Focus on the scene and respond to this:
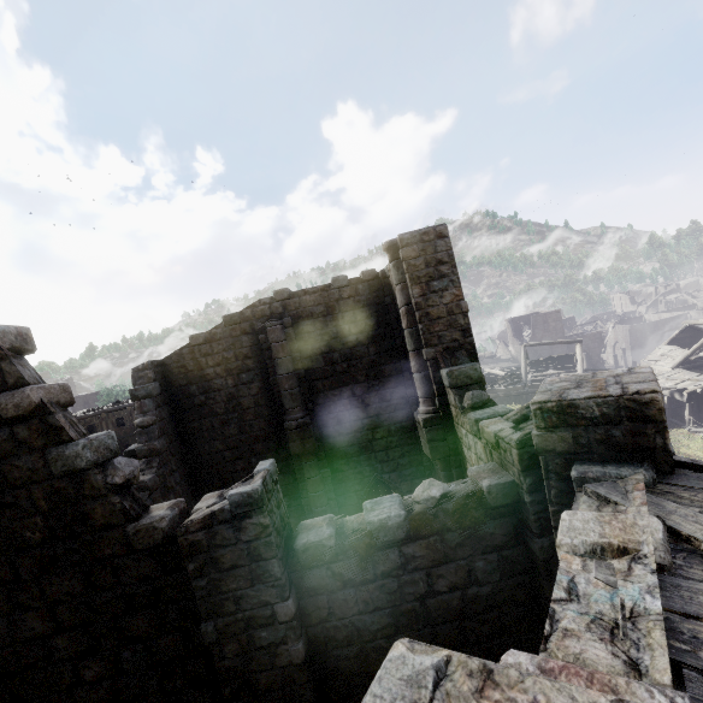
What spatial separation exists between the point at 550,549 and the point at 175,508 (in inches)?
225

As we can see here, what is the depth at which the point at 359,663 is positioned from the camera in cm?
594

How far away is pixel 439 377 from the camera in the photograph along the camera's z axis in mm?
10146

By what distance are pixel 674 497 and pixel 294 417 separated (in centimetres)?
1196

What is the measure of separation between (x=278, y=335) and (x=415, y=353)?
5.98 m

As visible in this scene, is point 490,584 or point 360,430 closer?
point 490,584

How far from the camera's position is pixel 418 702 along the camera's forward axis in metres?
1.45

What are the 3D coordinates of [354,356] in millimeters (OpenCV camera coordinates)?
(113, 230, 15144)

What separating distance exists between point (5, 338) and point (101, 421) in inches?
1436

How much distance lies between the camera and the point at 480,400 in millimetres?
8823

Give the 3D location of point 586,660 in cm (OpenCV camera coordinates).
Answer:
(137, 180, 219)

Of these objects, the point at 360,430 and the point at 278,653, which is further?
the point at 360,430

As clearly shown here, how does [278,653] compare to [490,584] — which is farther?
[490,584]

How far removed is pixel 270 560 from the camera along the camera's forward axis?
5432 mm

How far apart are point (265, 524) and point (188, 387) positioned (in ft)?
35.7

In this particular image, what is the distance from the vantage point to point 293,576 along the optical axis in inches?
231

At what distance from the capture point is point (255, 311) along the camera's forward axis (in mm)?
14927

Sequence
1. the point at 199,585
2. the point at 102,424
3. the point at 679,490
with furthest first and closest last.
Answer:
the point at 102,424 → the point at 199,585 → the point at 679,490

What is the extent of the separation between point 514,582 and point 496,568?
0.36 metres

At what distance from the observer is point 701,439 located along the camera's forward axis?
24783 mm

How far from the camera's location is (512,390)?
3548 cm

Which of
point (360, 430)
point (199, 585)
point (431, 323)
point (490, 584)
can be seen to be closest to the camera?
point (199, 585)

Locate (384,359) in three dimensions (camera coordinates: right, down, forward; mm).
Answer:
(1295, 325, 15152)
